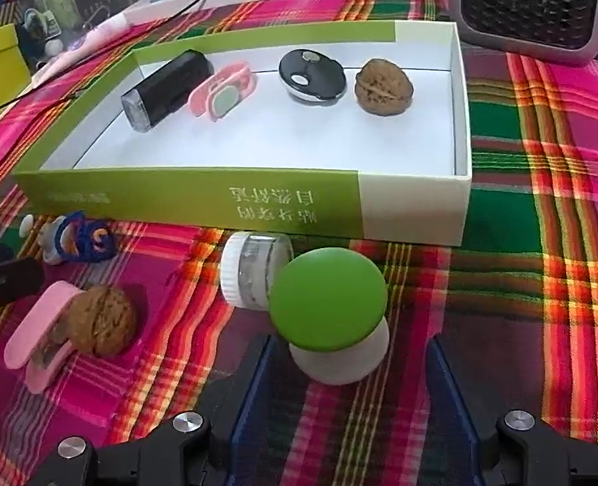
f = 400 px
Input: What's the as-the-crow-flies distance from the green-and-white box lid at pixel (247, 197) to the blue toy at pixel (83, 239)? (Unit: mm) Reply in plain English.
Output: The segment joining the green-and-white box lid at pixel (247, 197) and the blue toy at pixel (83, 239) has a length of 85 millimeters.
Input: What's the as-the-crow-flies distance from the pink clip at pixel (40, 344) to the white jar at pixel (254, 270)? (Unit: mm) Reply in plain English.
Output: The segment joining the pink clip at pixel (40, 344) and the white jar at pixel (254, 270) has a length of 100 millimeters.
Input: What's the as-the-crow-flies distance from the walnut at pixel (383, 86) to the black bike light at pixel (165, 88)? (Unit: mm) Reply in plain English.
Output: The segment joining the walnut at pixel (383, 86) and the black bike light at pixel (165, 88) has a length of 142 millimeters.
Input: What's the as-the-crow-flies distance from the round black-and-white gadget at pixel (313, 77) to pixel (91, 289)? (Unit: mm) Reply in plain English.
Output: The segment joining the round black-and-white gadget at pixel (313, 77) and pixel (91, 289) has a length of 159 millimeters.
